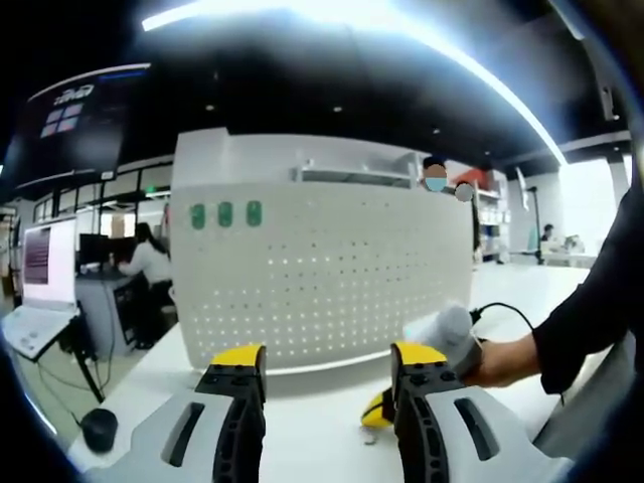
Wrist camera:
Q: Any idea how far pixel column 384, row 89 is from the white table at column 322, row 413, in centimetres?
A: About 278.1cm.
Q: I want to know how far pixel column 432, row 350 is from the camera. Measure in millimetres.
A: About 91mm.
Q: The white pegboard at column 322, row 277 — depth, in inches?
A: About 15.2in.
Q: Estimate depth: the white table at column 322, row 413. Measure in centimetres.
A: About 25.7cm.
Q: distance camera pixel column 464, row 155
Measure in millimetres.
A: About 3199mm.
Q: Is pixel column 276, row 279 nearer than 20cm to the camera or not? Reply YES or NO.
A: NO.
